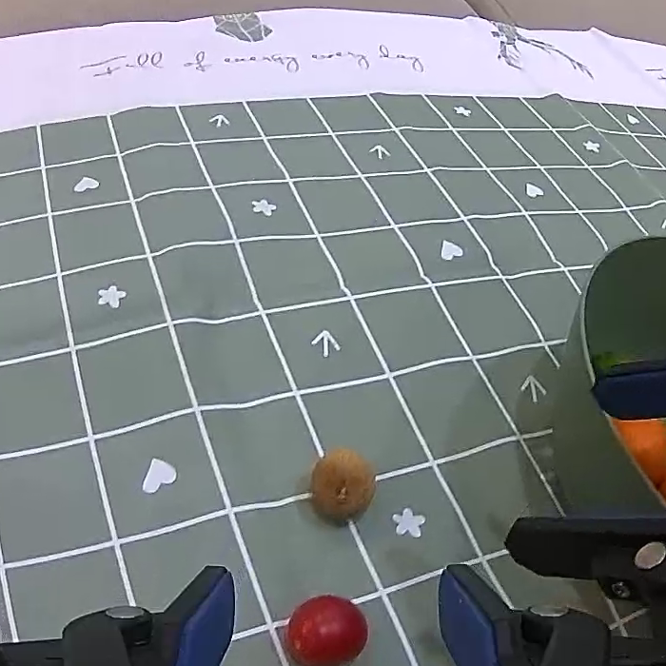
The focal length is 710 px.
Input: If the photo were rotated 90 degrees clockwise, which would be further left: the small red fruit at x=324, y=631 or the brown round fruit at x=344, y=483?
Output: The small red fruit
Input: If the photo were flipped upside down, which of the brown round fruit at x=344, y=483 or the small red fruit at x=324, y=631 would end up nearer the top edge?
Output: The small red fruit
